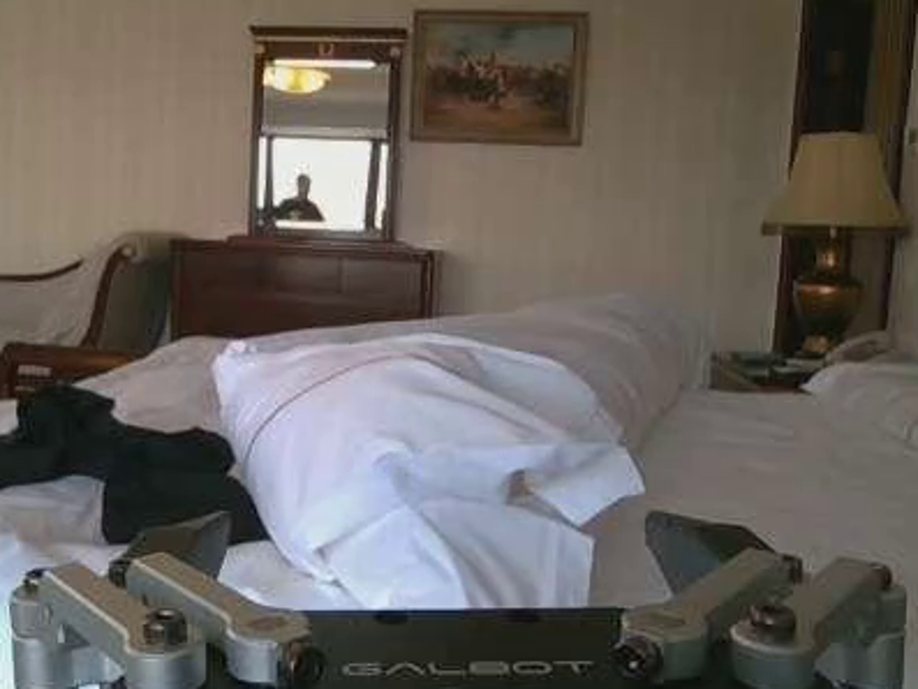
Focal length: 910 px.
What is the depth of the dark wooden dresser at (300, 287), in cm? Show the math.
Actual size ≈ 113.6 cm
Edge pixels: (172, 287), (433, 287)
Apparent size = 433 - 172 = 261 px
Depth = focal length × actual size / apparent size = 910 × 113.6 / 261 = 396.1 cm
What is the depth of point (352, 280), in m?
3.883
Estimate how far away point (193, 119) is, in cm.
436.5
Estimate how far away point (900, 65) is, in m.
2.934
